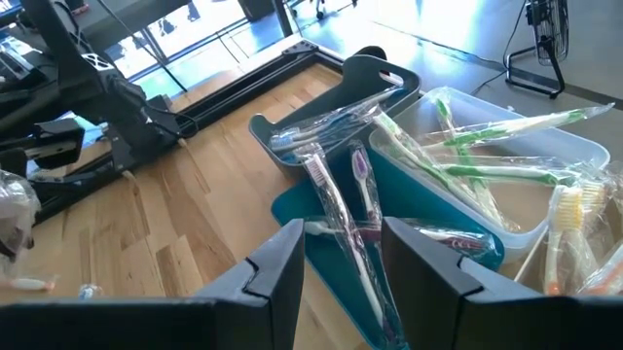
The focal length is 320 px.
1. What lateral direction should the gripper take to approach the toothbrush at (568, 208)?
right
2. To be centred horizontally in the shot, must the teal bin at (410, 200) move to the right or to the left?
left
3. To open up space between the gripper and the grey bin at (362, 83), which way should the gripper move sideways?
left
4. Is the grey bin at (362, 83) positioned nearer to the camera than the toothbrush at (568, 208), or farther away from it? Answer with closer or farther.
farther
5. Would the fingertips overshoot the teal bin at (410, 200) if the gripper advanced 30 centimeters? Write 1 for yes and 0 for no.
1
